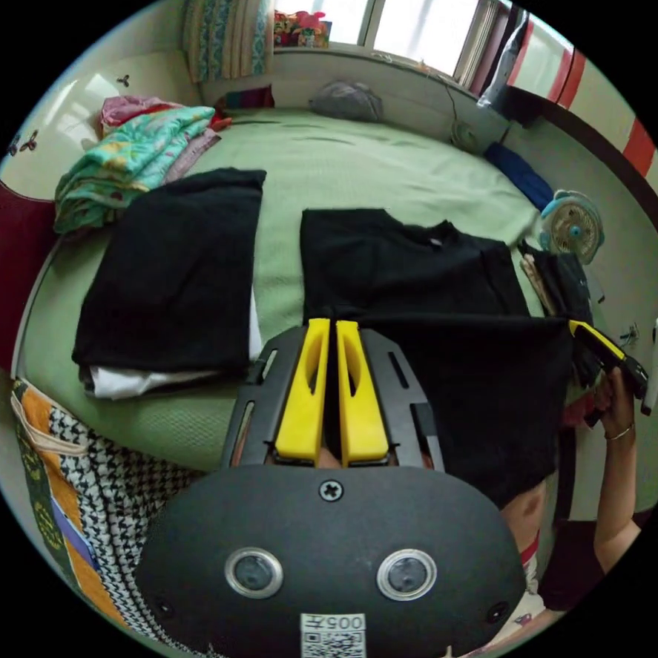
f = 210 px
Where along the depth axis is the surface at (379,176), counting from the camera?
500 mm
Could you check if the surface at (168,446) is closer to the camera than 400 mm?
Yes
Camera distance of the surface at (185,209)?
288 mm
How far is the surface at (257,165) away from the surface at (379,176)?
357 mm
How far apart, point to point, are the surface at (410,509) and the surface at (487,256)?
534 mm
Tell me the distance between the camera and the surface at (257,165).
482 mm
What's the distance to the surface at (410,509) from the camera position?
41 mm
In the actual world, the surface at (185,209) is how far from the surface at (417,172)?
716 mm
